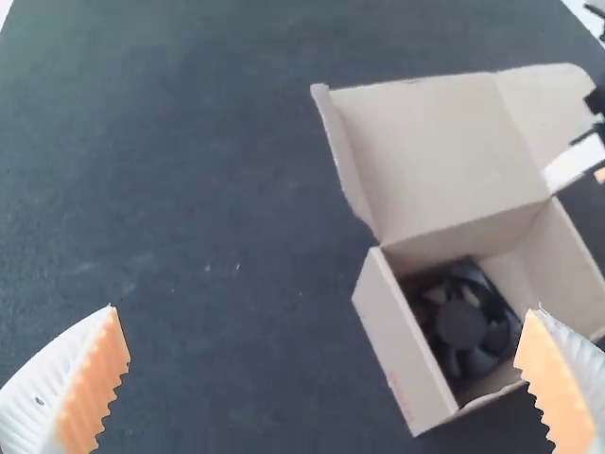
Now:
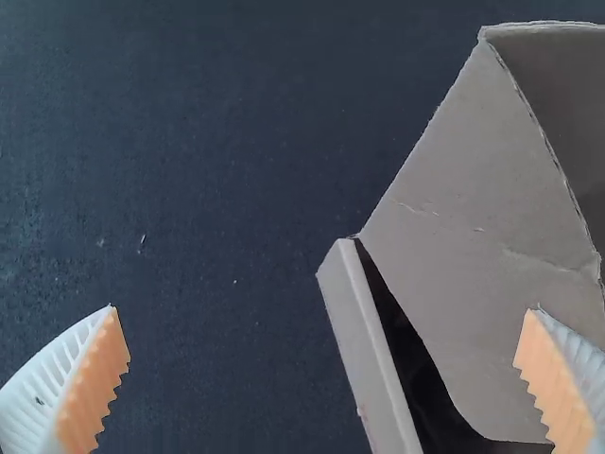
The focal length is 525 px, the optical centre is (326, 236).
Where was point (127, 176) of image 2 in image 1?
[223, 230]
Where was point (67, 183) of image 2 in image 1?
[179, 233]
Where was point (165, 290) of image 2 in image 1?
[253, 300]
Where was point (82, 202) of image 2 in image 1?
[191, 245]
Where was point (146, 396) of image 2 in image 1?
[237, 368]
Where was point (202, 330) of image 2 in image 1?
[278, 325]
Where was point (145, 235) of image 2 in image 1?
[238, 267]
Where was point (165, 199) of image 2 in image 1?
[251, 245]
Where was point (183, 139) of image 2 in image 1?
[261, 210]
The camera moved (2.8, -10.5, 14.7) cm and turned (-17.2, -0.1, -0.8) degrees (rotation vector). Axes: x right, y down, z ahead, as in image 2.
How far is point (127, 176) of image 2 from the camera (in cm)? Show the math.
Match in image 1: (223, 230)
Lens distortion: too large to triangulate
Depth ≈ 28.4 cm
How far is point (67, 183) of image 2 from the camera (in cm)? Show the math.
Match in image 1: (179, 233)
Lens distortion: too large to triangulate
Depth ≈ 27.8 cm
